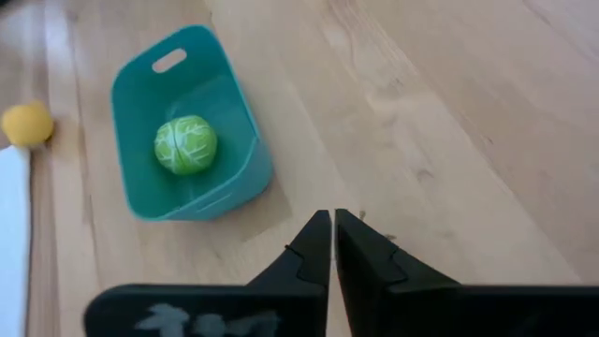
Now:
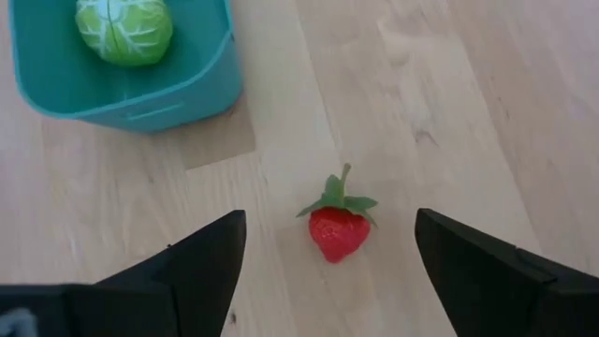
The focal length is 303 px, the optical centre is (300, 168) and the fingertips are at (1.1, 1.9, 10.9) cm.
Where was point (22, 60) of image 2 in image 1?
[129, 187]
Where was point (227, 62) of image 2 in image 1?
[257, 157]
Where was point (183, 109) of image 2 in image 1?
[233, 196]
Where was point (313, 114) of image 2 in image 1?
[331, 178]
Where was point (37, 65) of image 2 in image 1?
[137, 189]
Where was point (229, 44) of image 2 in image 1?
[256, 145]
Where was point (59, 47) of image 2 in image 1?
[147, 173]
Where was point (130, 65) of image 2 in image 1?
[191, 173]
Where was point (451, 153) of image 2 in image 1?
[451, 183]
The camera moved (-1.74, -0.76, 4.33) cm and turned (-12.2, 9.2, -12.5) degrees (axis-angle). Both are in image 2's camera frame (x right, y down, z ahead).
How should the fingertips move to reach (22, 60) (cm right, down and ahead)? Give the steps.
Match in image 1: (129, 187)
Lens distortion: small
With the camera's turn undone = (129, 187) rotated by (12.2, -9.2, 12.5) degrees = (60, 72)
Shift in x = 60 - 22 = 38 px
Pixels from centre = 60 - 300 = -240 px
Depth = (focal length * move right - pixels from centre * move ahead) / shift = (303 * (-1.74) - (-240) * 4.33) / 38 = (-527.22 - (-1039.2)) / 38 = 511.98 / 38 = 13.5 cm
Right of the camera = (x - centre x) * depth / focal length = (22 - 300) * 13.5 / 303 = -12.4 cm
Down from the camera = (y - centre y) * depth / focal length = (60 - 168) * 13.5 / 303 = -4.8 cm
From the fingertips = (right, down, depth) - fingertips = (-12.4, -4.8, 13.5) - (1.1, 1.9, 10.9) = (-13.5, -6.7, 2.6) cm
Between the fingers? no
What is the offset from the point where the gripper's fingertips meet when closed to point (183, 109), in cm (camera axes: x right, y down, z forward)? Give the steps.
Match in image 1: (233, 196)
Lens distortion: small
With the camera's turn undone = (233, 196) rotated by (12.2, -9.2, 12.5) degrees = (181, 110)
Shift in x = 181 - 183 = -2 px, too small to triangulate
Depth by eye: about 15.2 cm
Right of the camera = (x - centre x) * depth / focal length = (183 - 300) * 15.2 / 303 = -5.9 cm
Down from the camera = (y - centre y) * depth / focal length = (109 - 168) * 15.2 / 303 = -3.0 cm
From the fingertips = (right, down, depth) - fingertips = (-5.9, -3.0, 15.2) - (1.1, 1.9, 10.9) = (-7.0, -4.9, 4.3) cm
Between the fingers? no
